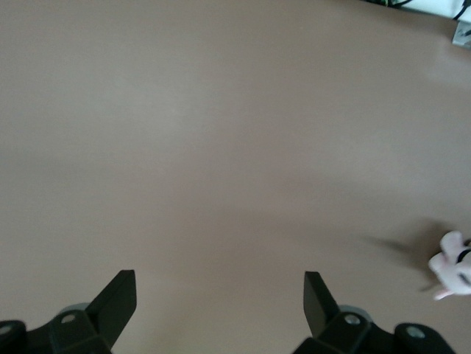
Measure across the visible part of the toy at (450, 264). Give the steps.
True span ≈ 11.9 cm
Edges: (445, 234), (456, 294)
Span in the image = √((456 − 445)² + (294 − 234)²) = 61 px
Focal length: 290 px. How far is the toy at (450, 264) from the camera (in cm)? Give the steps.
Distance = focal length × true span ÷ span in the image = 290 × 11.9 ÷ 61 = 56.6 cm
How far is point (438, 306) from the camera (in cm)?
63.5
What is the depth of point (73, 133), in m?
0.607
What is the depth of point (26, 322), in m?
0.670
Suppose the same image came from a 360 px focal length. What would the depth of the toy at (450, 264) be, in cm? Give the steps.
Distance = focal length × true span ÷ span in the image = 360 × 11.9 ÷ 61 = 70.2 cm
